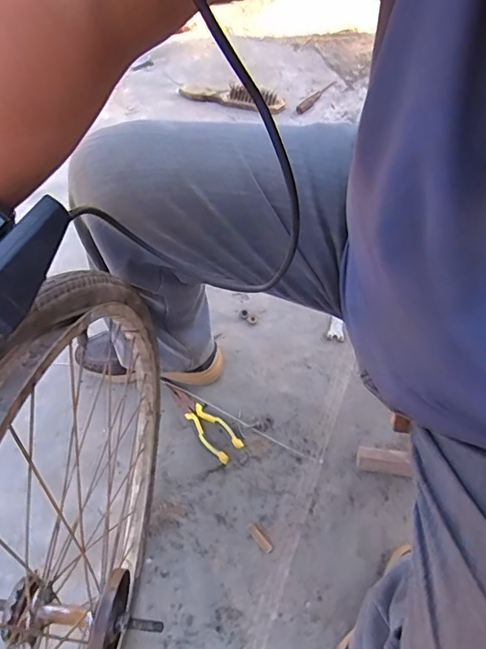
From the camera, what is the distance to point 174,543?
29.59 inches

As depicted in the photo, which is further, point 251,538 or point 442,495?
point 251,538

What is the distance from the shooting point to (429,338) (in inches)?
11.14

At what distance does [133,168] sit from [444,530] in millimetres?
402

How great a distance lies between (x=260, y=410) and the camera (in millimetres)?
840

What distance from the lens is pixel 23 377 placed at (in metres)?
0.296

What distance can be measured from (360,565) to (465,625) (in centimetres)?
45.3

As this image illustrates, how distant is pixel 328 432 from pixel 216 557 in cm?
27.0

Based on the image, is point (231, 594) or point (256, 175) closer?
point (256, 175)

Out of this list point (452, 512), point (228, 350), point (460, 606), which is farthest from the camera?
point (228, 350)

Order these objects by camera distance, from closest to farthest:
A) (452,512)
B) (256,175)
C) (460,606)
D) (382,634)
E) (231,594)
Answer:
(460,606)
(452,512)
(256,175)
(382,634)
(231,594)

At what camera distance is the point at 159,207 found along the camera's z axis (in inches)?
17.37

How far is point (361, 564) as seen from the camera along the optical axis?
28.95 inches

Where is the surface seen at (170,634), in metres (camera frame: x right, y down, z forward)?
(-0.107, 0.460, 0.705)

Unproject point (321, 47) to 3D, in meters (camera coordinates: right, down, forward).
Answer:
(0.193, -0.680, 1.163)

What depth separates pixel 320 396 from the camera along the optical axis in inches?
33.26

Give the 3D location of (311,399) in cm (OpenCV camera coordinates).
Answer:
(12.2, 13.3, 84.3)

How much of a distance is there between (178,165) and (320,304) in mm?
208

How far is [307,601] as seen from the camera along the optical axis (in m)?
0.712

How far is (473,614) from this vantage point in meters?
0.316

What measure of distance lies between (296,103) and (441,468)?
0.985m

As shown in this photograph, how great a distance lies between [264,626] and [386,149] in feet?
2.325

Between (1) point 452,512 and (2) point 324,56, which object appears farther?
(2) point 324,56
